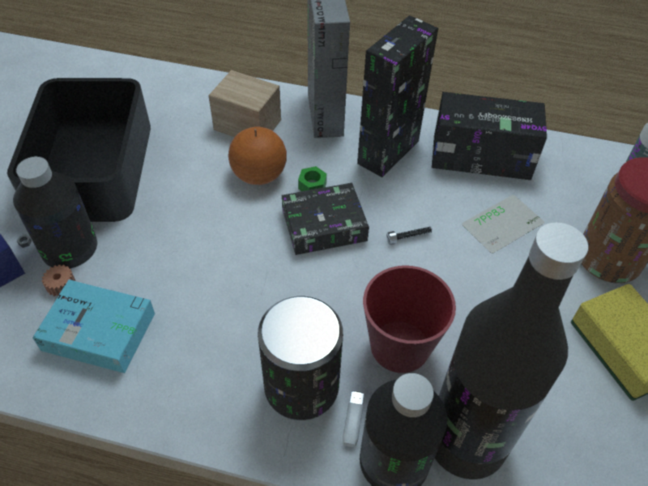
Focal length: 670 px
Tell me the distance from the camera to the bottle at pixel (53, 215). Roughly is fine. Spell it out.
Twenty-seven inches
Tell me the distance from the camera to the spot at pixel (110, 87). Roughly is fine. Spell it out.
Thirty-three inches
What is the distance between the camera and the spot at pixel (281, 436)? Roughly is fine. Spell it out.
Twenty-five inches
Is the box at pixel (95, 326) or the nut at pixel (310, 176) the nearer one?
The box
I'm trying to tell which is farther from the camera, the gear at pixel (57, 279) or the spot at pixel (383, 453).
The gear at pixel (57, 279)
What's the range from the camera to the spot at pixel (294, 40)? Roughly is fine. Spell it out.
Ninety-six inches
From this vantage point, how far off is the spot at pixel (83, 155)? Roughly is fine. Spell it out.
Thirty-three inches
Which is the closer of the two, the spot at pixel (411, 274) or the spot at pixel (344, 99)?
The spot at pixel (411, 274)
